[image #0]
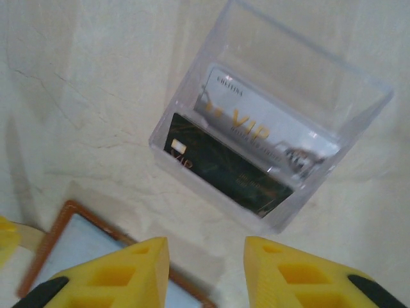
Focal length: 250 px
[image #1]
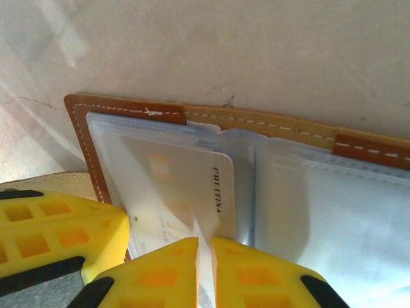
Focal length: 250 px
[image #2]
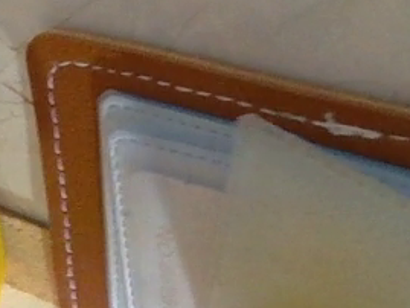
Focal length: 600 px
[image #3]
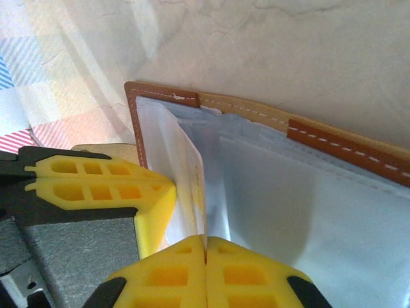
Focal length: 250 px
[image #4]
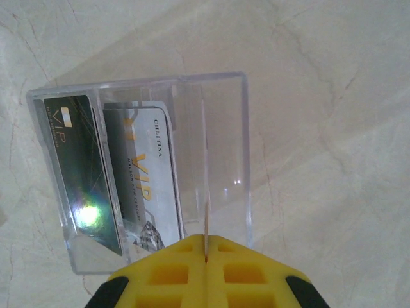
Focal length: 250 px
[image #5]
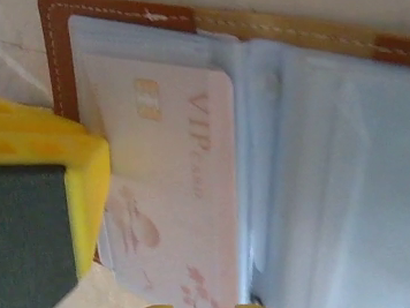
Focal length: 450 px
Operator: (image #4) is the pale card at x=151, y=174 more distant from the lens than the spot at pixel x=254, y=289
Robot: yes
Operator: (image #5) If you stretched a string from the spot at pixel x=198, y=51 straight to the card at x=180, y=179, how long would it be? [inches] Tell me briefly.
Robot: Around 1.4in, point to point.
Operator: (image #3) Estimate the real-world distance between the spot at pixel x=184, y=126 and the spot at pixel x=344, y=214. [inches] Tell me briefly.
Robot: They're about 2.6in apart.
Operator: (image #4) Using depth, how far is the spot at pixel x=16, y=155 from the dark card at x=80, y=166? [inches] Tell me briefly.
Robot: Around 2.4in.
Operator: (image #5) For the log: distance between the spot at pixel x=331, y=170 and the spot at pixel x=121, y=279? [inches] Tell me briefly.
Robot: roughly 4.0in
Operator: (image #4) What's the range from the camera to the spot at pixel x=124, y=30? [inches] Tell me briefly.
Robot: The camera is 6.0in from the spot at pixel x=124, y=30.
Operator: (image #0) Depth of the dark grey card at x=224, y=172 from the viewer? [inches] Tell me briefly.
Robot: Somewhere near 6.7in.
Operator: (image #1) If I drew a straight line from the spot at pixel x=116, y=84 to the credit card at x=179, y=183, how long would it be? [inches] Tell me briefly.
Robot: Somewhere around 1.7in.
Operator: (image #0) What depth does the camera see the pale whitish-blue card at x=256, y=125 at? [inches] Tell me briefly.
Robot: It's 6.2in away.
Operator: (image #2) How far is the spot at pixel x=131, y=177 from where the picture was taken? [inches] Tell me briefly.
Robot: It's about 3.4in away.
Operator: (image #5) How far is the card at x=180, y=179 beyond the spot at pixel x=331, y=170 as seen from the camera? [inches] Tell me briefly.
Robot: By about 1.1in.
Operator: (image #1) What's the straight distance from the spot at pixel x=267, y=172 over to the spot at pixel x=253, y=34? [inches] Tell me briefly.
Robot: Somewhere around 1.4in.
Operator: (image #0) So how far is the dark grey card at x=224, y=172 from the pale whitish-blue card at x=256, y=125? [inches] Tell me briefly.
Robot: roughly 1.5in
